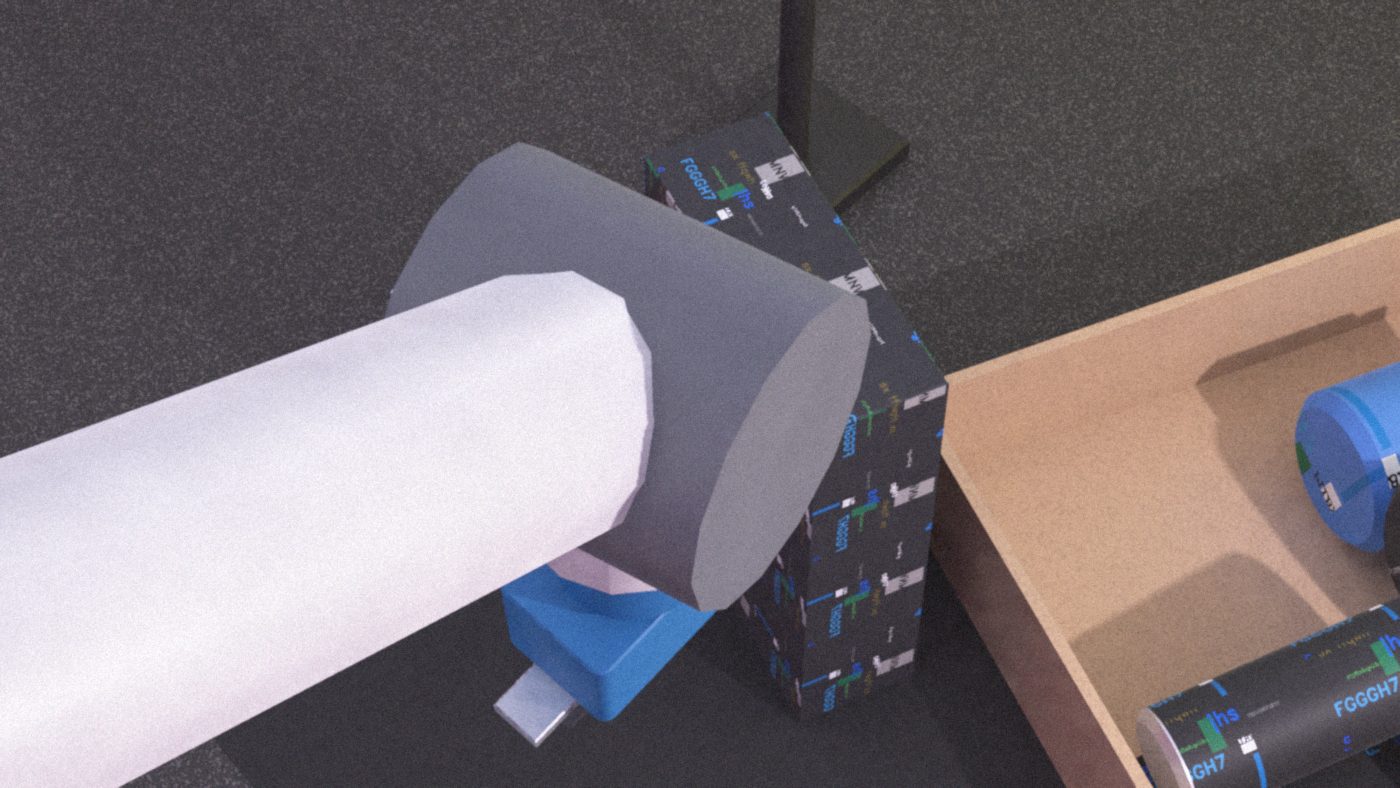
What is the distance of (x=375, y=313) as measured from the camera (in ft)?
4.559

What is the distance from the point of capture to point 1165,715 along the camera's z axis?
3.826 feet

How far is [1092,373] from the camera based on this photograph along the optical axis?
1.311 m

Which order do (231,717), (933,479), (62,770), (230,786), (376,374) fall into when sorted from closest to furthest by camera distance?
(62,770), (231,717), (376,374), (933,479), (230,786)

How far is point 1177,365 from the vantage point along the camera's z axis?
1.337 m

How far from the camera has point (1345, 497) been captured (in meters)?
1.275

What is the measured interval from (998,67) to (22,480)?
107.1 cm

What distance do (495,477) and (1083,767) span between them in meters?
0.694

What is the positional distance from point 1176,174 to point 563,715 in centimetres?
74.0

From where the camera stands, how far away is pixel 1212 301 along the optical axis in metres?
1.305

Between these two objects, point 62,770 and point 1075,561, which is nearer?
point 62,770

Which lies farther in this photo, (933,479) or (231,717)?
(933,479)

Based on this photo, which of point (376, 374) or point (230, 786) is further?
point (230, 786)

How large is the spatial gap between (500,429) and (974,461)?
2.595 feet

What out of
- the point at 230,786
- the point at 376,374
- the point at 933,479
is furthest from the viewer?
the point at 230,786

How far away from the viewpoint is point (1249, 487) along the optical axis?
132.3 centimetres

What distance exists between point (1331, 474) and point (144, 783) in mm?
555

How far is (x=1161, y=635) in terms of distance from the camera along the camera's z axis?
4.179 ft

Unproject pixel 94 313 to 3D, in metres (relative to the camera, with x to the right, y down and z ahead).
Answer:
(-0.302, -0.040, 1.389)

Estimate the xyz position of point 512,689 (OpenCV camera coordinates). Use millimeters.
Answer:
(-54, 85, 796)

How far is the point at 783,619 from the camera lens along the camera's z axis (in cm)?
121.2

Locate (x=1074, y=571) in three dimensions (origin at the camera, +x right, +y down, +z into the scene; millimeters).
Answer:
(174, 83, 1294)

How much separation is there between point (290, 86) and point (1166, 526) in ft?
1.712
